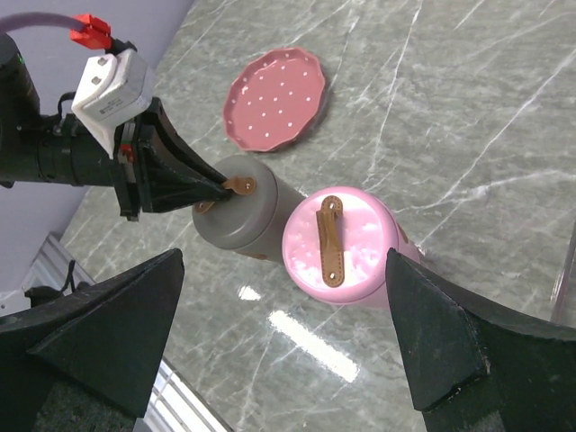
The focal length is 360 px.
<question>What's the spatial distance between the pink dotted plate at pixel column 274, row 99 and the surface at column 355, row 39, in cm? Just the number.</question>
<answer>16.3</answer>
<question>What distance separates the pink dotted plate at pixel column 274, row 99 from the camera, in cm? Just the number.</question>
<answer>60.4</answer>
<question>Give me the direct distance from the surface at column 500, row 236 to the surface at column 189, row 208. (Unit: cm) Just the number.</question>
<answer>48.8</answer>
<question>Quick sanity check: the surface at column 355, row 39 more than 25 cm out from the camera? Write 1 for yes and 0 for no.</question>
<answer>1</answer>
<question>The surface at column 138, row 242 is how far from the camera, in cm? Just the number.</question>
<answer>67.6</answer>
